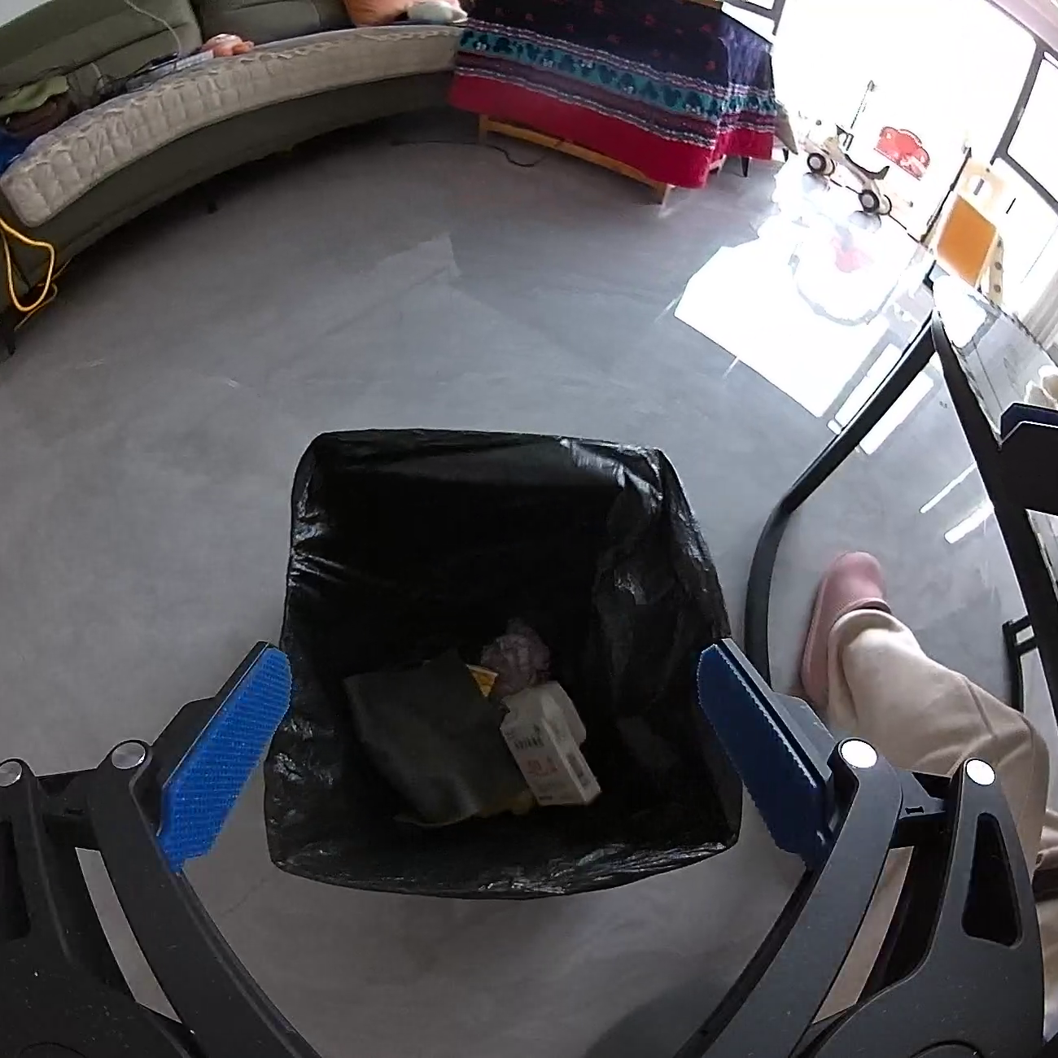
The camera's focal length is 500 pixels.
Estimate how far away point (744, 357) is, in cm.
85.9
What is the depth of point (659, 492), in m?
0.40
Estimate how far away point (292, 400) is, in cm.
68.8
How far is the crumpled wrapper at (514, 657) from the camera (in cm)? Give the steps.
Physical span ≈ 5.8 cm
Opposite edges: (490, 668), (544, 644)
Span in the image = √((544 - 490)² + (668 - 644)²) = 59 px
Depth = focal length × physical span / span in the image = 500 × 5.8 / 59 = 49.2 cm
